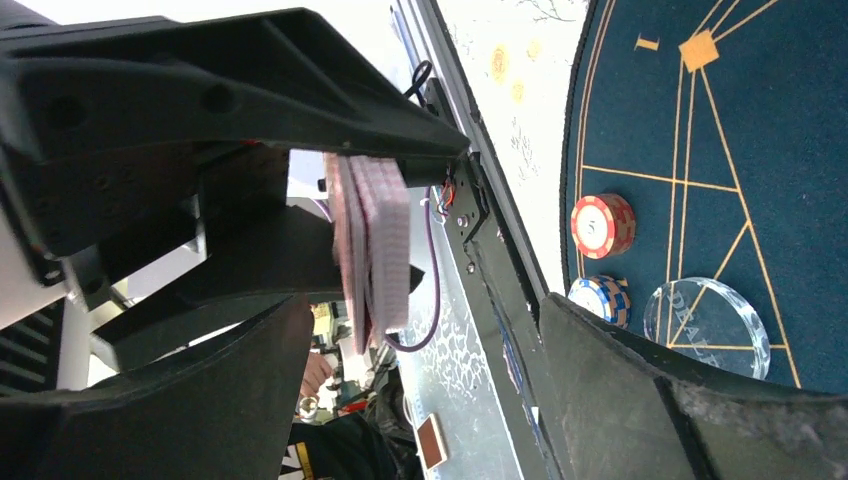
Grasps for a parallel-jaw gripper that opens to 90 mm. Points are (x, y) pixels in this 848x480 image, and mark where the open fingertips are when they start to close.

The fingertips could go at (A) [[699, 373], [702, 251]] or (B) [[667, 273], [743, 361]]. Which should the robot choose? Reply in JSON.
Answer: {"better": "A", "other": "slips"}

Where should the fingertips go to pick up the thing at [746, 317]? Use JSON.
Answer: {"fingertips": [[697, 367], [704, 256]]}

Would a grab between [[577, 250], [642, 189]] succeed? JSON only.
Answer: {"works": true}

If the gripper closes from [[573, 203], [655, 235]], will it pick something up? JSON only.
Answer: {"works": true}

